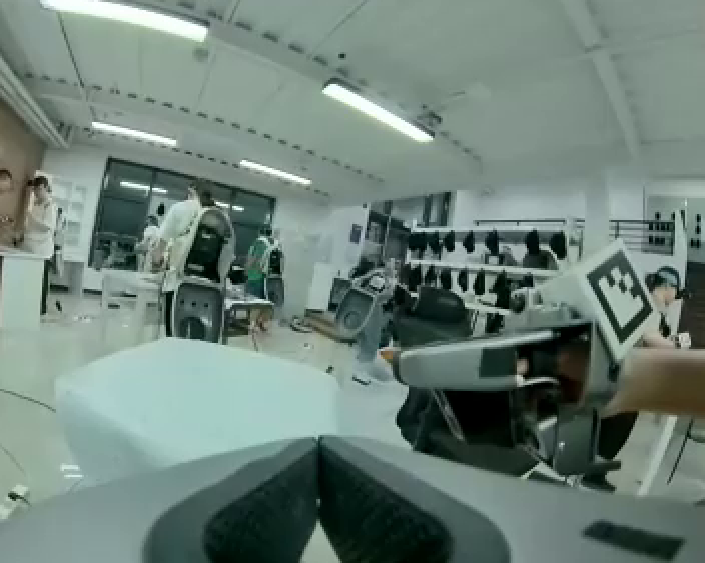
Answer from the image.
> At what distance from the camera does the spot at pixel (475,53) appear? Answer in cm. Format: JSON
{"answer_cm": 197.0}
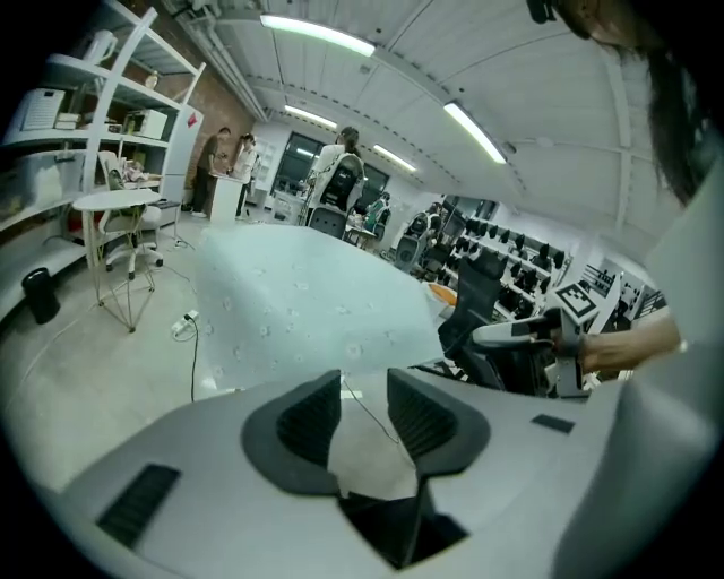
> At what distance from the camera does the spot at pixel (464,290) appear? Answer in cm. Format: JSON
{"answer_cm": 110.0}
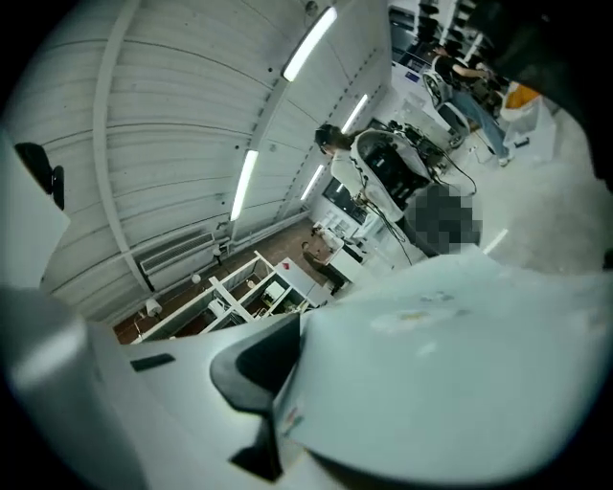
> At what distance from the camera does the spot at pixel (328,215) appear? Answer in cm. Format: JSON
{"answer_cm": 482.9}
